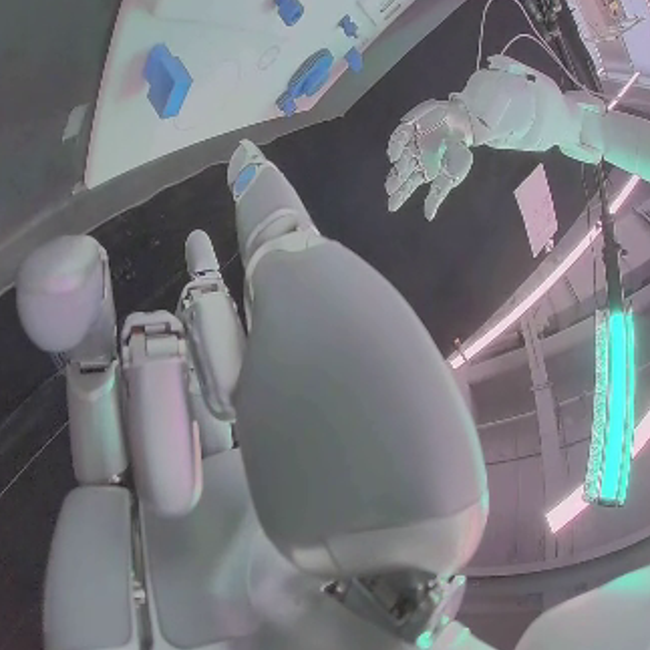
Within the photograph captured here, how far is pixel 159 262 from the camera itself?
686mm

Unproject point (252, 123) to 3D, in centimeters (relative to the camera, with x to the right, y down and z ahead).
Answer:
(-8.3, -19.4, 28.1)

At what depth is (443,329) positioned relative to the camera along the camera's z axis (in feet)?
4.129

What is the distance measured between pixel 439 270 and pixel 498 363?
101.19 inches

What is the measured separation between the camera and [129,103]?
0.100 meters

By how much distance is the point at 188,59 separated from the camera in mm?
107

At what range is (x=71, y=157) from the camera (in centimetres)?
9.4

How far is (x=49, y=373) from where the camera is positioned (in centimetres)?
42.4

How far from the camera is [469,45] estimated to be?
625mm

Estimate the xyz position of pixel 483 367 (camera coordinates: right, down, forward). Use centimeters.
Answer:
(199.5, 45.9, 314.4)

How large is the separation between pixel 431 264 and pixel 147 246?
1.094 meters

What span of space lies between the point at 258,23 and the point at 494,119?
1.055ft

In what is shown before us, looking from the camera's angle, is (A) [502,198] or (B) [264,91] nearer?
(B) [264,91]

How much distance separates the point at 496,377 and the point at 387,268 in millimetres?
2711

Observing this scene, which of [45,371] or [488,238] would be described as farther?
[488,238]

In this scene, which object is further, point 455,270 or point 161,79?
point 455,270

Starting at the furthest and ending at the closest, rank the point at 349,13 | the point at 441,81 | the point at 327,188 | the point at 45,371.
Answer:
the point at 327,188
the point at 441,81
the point at 45,371
the point at 349,13

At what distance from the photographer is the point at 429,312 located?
1.223 m

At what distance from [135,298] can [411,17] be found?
833 mm

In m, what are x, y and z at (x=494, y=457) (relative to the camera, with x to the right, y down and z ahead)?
(1.815, 1.153, 2.543)

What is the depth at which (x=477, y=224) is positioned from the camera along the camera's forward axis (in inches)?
42.74

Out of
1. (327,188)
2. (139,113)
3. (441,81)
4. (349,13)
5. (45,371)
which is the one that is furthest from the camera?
(327,188)

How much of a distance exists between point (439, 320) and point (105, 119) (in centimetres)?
132.4
